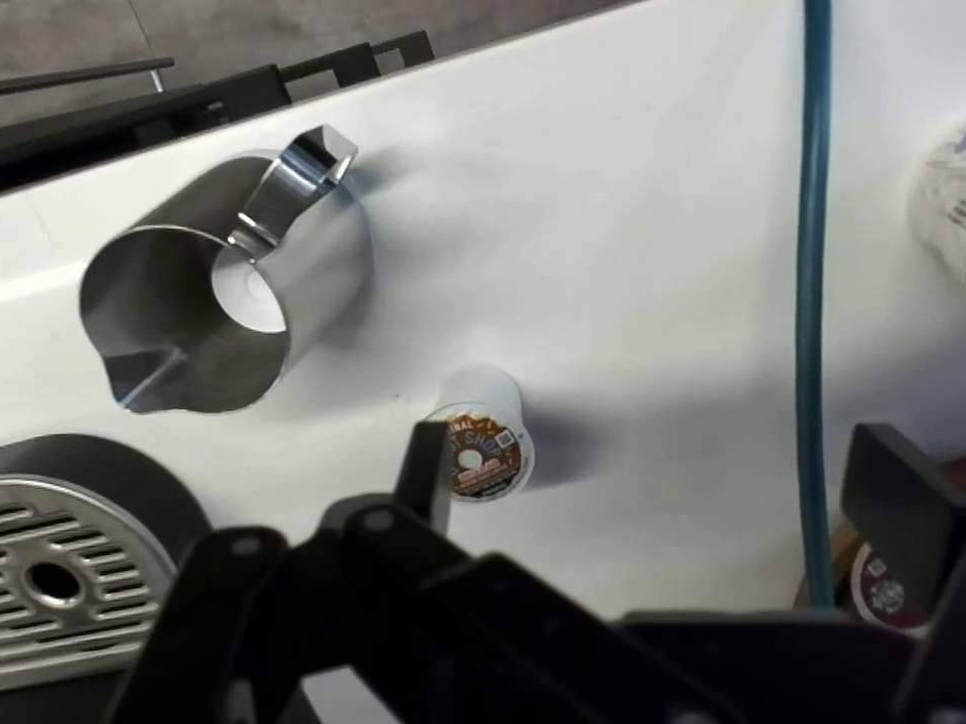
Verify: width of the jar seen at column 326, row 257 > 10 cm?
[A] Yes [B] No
[B] No

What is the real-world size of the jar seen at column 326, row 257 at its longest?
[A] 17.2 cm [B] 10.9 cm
[B] 10.9 cm

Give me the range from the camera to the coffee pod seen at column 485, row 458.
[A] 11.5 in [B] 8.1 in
[A] 11.5 in

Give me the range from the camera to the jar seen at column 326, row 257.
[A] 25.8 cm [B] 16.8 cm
[A] 25.8 cm

